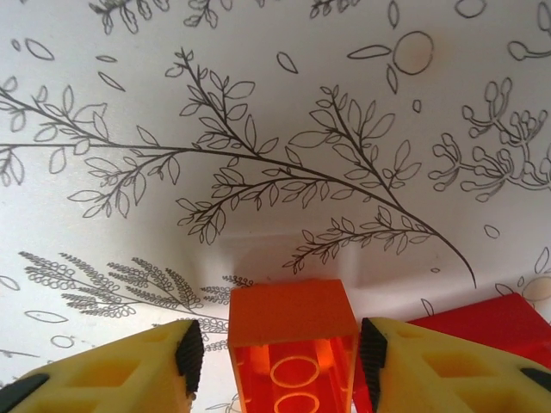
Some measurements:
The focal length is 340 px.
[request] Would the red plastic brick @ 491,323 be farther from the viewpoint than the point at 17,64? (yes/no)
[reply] yes
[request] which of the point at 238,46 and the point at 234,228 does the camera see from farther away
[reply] point at 234,228
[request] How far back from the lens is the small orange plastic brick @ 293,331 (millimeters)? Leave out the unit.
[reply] 81
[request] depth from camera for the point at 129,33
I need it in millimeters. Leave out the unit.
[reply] 67
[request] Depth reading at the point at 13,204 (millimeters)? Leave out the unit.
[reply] 82
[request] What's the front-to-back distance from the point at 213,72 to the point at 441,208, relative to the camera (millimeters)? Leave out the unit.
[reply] 22
